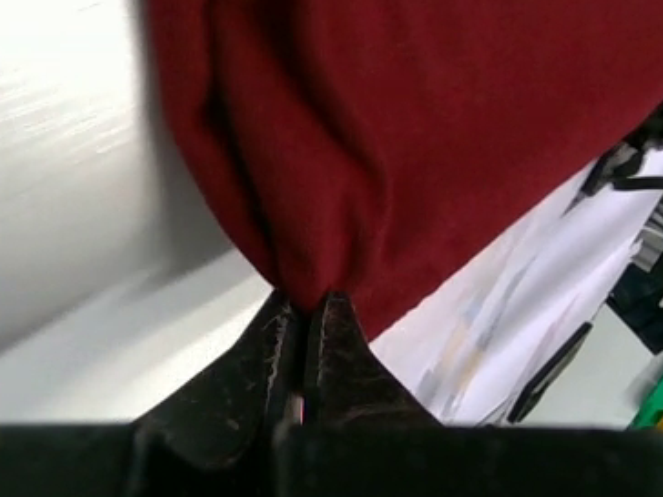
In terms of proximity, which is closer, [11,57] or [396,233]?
[11,57]

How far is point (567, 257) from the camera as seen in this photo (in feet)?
1.82

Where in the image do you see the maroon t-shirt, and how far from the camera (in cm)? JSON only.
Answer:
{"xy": [498, 19], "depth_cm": 17.6}

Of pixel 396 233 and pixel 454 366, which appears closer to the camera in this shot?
pixel 396 233

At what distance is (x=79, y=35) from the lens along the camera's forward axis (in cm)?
10.5

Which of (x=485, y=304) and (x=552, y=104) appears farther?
(x=485, y=304)

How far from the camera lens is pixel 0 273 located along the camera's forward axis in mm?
122

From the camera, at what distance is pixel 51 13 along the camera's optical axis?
100mm

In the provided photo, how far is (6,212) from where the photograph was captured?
4.54 inches

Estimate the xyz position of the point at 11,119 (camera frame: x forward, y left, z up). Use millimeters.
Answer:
(105, 47, 19)

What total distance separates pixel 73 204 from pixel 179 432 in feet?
0.21

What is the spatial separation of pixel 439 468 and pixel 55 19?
0.09 metres

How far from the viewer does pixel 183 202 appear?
0.15 m

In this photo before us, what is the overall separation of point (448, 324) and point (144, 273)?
262 mm

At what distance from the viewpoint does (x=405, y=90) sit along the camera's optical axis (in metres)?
0.16

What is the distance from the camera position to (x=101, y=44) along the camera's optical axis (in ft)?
0.36

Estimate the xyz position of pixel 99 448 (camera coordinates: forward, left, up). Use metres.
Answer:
(0.035, 0.011, -0.010)

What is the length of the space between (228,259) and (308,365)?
7.8 cm
